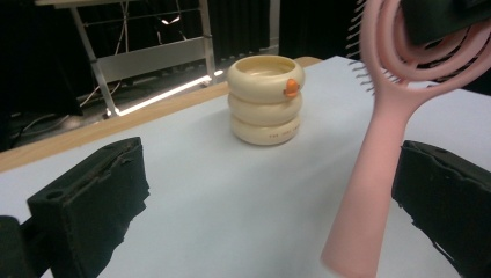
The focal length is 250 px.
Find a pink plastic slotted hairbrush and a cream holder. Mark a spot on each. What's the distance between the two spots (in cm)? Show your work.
Pink plastic slotted hairbrush: at (393, 58), depth ≈ 12.9 cm
Cream holder: at (264, 78), depth ≈ 29.1 cm
Difference across the image ≈ 6.1 cm
Depth difference = 29.1 - 12.9 = 16.2 cm
Straight-line distance = √(difference across the image² + depth difference²) = √(6.1² + 16.2²) = 17.3 cm
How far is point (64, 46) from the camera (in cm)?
139.8
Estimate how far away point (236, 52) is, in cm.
245.3
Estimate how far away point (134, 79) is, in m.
2.078
